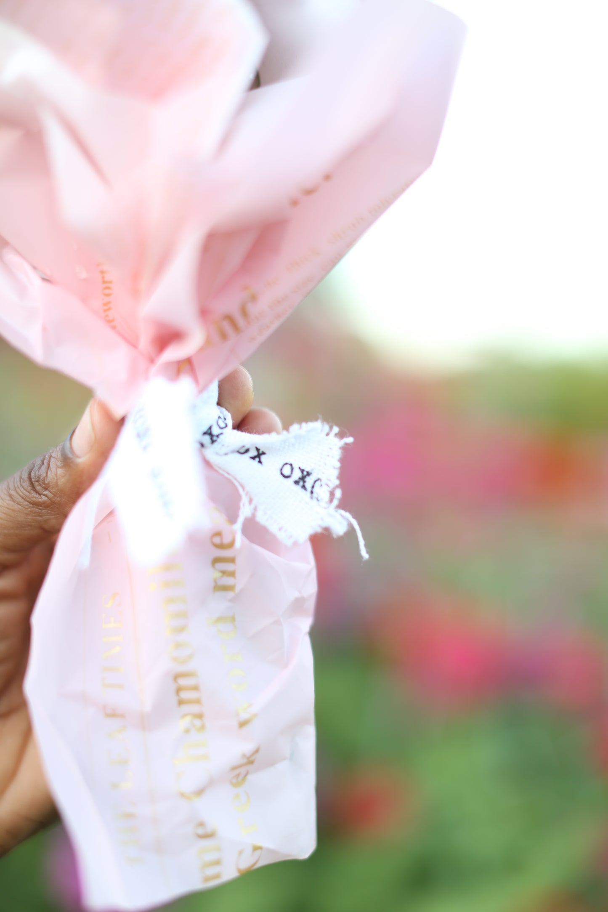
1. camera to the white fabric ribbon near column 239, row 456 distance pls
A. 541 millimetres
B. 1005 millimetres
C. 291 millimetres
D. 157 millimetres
C
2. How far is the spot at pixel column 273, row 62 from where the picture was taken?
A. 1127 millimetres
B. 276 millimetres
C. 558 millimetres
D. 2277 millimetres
B
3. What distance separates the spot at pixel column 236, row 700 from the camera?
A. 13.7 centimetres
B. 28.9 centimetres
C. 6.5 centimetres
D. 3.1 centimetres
B
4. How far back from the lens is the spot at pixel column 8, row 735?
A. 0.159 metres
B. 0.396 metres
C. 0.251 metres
B
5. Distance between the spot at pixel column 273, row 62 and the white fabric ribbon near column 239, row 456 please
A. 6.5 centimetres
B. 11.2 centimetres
B
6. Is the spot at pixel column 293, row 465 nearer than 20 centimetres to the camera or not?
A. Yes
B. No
B
